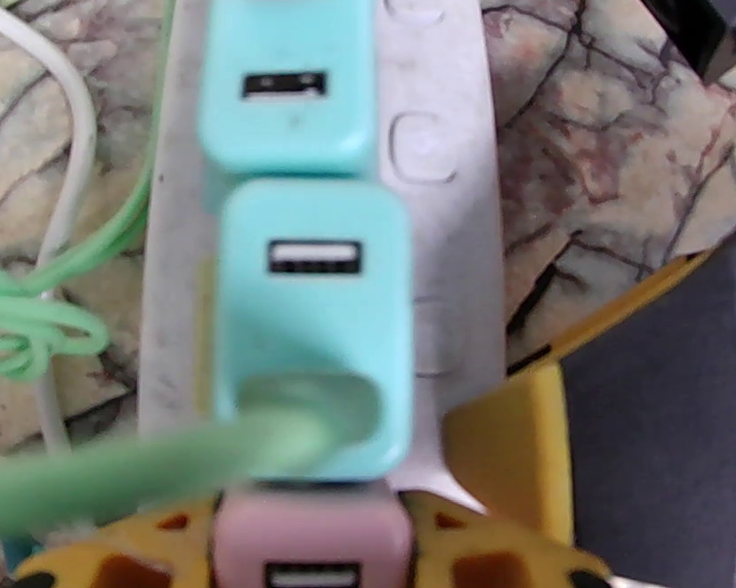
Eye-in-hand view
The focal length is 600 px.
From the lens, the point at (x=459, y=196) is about 13 cm away.
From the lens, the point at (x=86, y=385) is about 14 cm away.
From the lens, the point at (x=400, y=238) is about 8 cm away.
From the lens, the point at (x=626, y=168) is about 17 cm away.
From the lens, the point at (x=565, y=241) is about 16 cm away.
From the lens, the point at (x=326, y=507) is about 7 cm away.
